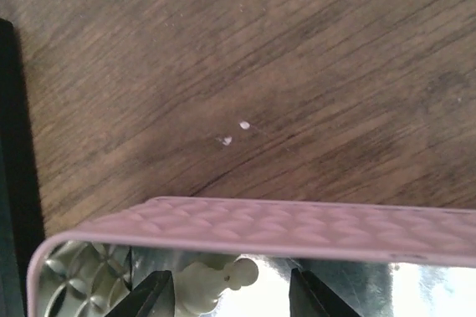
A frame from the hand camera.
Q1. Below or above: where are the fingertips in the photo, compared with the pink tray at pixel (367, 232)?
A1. below

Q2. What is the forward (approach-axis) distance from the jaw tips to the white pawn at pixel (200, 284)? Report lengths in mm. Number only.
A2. 12

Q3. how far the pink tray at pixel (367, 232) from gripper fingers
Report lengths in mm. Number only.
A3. 45

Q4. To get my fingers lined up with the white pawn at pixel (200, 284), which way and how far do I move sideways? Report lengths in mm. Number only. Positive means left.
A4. +10

